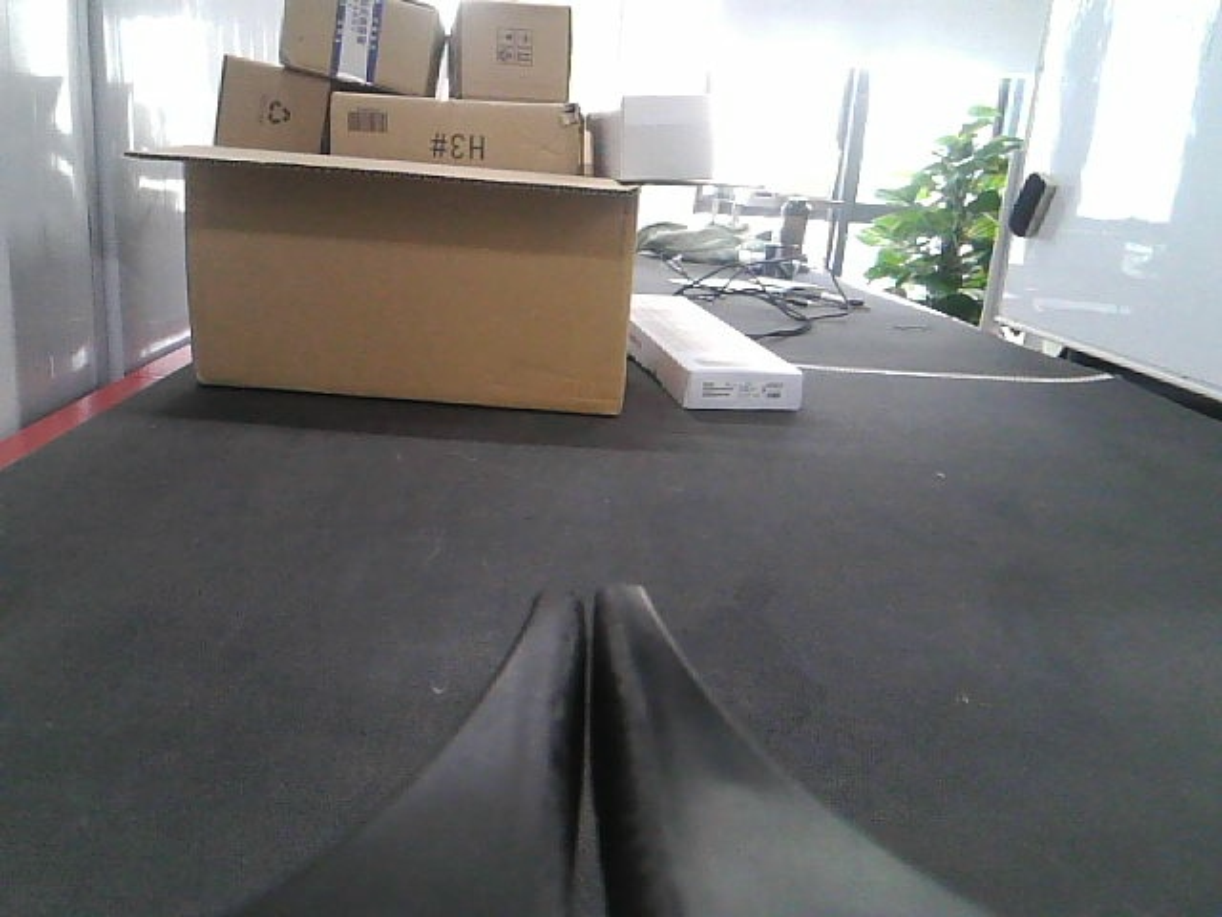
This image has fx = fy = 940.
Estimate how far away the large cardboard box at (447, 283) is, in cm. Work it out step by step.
Real size: about 44.0 cm
Edges: (187, 263), (629, 297)
Apparent size = sqrt((629 - 187)^2 + (297 - 263)^2) = 443 px
Distance from the camera = focal length * real size / apparent size = 940 * 44.0 / 443 = 93.4 cm
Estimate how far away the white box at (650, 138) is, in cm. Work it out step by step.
Real size: about 7.3 cm
Edges: (650, 96), (650, 180)
Apparent size = 180 - 96 = 84 px
Distance from the camera = focal length * real size / apparent size = 940 * 7.3 / 84 = 81.7 cm
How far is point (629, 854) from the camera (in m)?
0.073
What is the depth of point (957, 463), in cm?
92.4
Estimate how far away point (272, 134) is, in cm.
96.0
